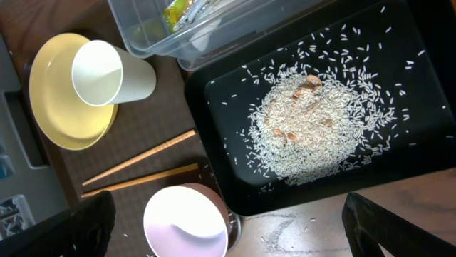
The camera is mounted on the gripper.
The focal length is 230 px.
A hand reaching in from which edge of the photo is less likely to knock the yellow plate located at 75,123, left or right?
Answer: Right
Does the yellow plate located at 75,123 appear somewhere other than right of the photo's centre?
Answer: Yes
